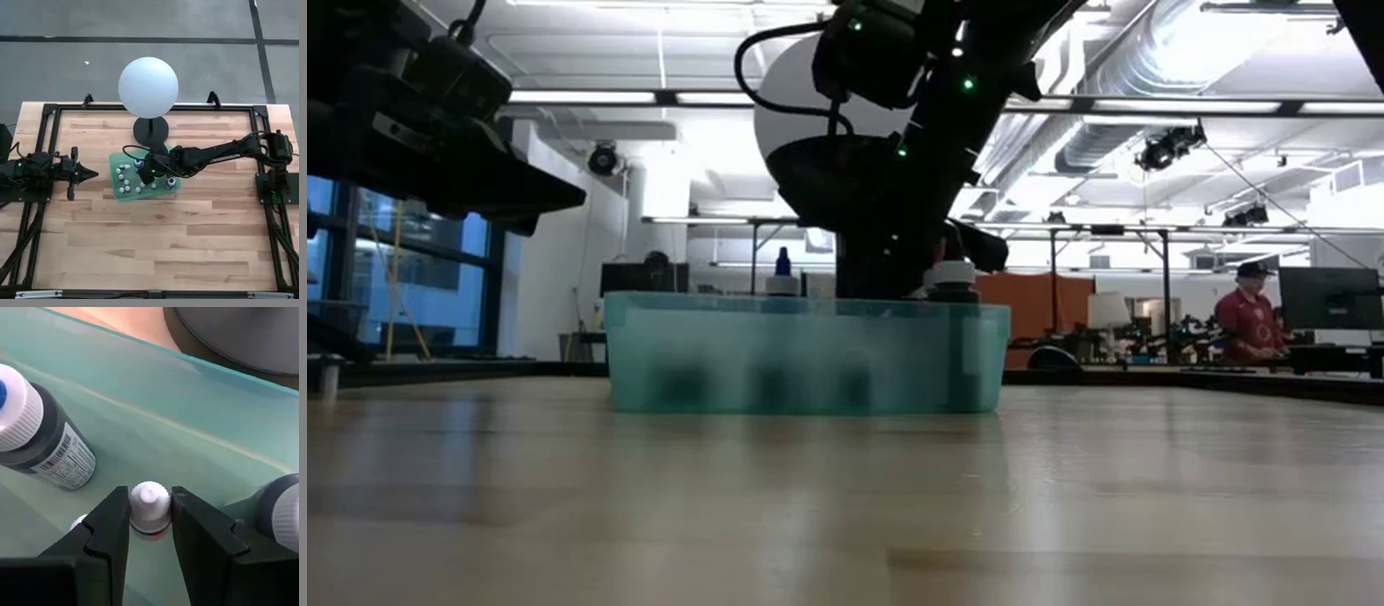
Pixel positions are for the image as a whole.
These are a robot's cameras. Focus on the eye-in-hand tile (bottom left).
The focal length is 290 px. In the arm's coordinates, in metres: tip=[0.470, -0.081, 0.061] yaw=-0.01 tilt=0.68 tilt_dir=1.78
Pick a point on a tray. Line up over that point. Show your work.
Tray: at (207, 421)
Where the gripper would land: (153, 498)
Offset right in the image ≈ 0.030 m
Offset up in the image ≈ 0.054 m
Image right, in the arm's axes = (cos(yaw), sin(yaw)) = (cos(-0.01), sin(-0.01)) = (1.000, -0.010)
Image up, in the arm's axes = (-sin(yaw), cos(yaw)) = (0.010, 1.000)
Move = offset right × image right + offset up × image up = 0.030 × (1.000, -0.010) + 0.054 × (0.010, 1.000) = (0.031, 0.054) m
New position = tip + move = (0.470, -0.081) + (0.031, 0.054) = (0.501, -0.027) m
Length of the move = √(0.031² + 0.054²) = 0.062 m
Already lined up (within 0.02 m)? 0.062 ≥ 0.02, so no
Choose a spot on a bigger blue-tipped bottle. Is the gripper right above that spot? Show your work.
Bigger blue-tipped bottle: at (6, 412)
Where the gripper would land: (153, 498)
Offset right in the image ≈ -0.041 m
Offset up in the image ≈ 0.022 m
Image right, in the arm's axes = (cos(yaw), sin(yaw)) = (cos(-0.01), sin(-0.01)) = (1.000, -0.010)
Image up, in the arm's axes = (-sin(yaw), cos(yaw)) = (0.010, 1.000)
Move = offset right × image right + offset up × image up = -0.041 × (1.000, -0.010) + 0.022 × (0.010, 1.000) = (-0.041, 0.022) m
New position = tip + move = (0.470, -0.081) + (-0.041, 0.022) = (0.429, -0.059) m
Length of the move = √((-0.041)² + 0.022²) = 0.047 m
Lined up (within 0.02 m)? 0.047 ≥ 0.02, so no
